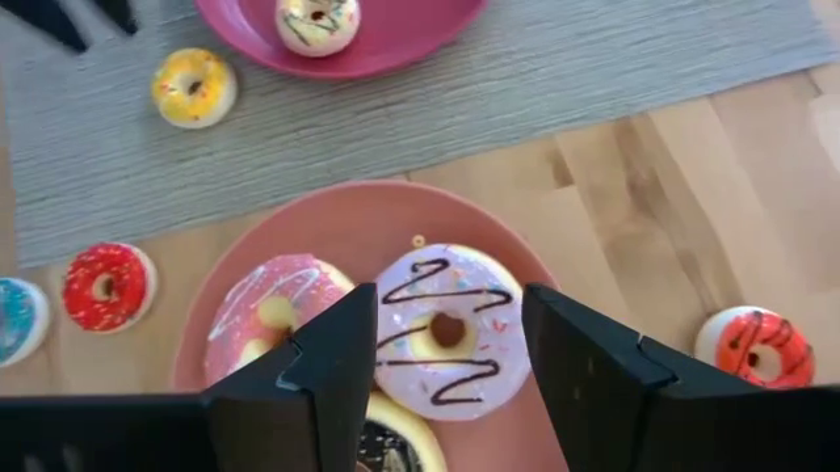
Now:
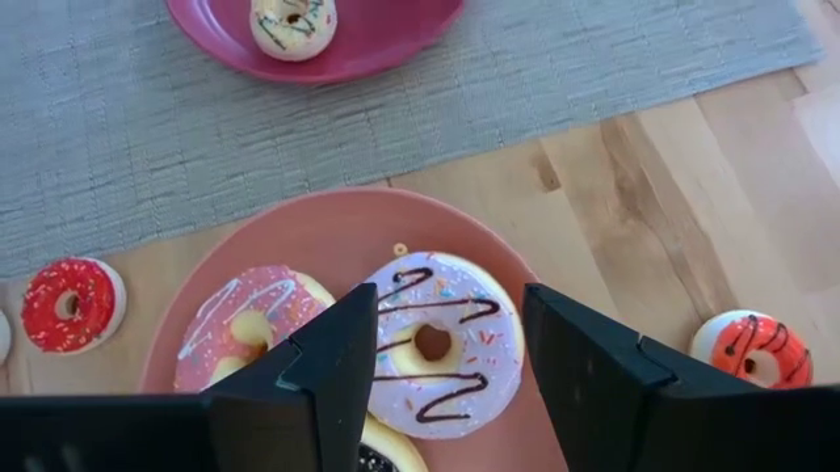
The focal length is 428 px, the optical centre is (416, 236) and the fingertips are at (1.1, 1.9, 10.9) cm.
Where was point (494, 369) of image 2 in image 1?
[506, 356]
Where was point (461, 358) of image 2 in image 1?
[475, 345]
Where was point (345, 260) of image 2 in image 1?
[368, 249]
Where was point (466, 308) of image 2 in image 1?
[480, 298]
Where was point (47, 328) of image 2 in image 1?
[86, 308]
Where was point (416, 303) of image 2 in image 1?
[433, 292]
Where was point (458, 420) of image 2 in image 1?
[471, 403]
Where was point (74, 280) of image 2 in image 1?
[109, 264]
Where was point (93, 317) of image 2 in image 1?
[128, 299]
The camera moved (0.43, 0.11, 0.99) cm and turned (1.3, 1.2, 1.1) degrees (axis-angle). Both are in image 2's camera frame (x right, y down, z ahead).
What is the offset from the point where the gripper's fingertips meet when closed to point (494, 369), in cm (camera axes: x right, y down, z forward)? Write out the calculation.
In image 1: (506, 356)
Lens distortion: small
With the camera's turn undone = (506, 356) rotated by (-1.3, -1.2, -1.1) degrees = (500, 364)
Disparity in x = 500 - 494 = 6 px, too small to triangulate
Depth by eye ≈ 18.3 cm
Right of the camera = (x - centre x) * depth / focal length = (494 - 416) * 18.3 / 428 = 3.3 cm
Down from the camera = (y - centre y) * depth / focal length = (369 - 236) * 18.3 / 428 = 5.7 cm
From the fingertips = (right, down, depth) - fingertips = (3.3, 5.7, 18.3) - (1.1, 1.9, 10.9) = (2.2, 3.8, 7.4) cm
Between the fingers? no
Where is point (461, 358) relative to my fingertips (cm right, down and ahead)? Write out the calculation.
In image 1: (475, 345)
Lens distortion: small
With the camera's turn undone = (475, 345) rotated by (-1.3, -1.2, -1.1) degrees = (468, 354)
Disparity in x = 468 - 461 = 7 px, too small to triangulate
Depth by eye ≈ 18.6 cm
Right of the camera = (x - centre x) * depth / focal length = (461 - 416) * 18.6 / 428 = 2.0 cm
Down from the camera = (y - centre y) * depth / focal length = (358 - 236) * 18.6 / 428 = 5.3 cm
From the fingertips = (right, down, depth) - fingertips = (2.0, 5.3, 18.6) - (1.1, 1.9, 10.9) = (0.9, 3.4, 7.7) cm
Between the fingers? no
